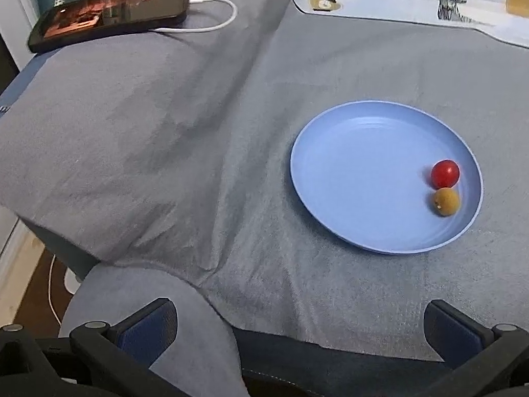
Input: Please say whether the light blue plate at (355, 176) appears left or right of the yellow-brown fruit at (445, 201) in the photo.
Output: left
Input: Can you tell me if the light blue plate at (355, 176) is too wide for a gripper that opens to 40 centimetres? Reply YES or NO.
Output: NO
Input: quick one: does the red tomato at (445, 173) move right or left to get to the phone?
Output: left
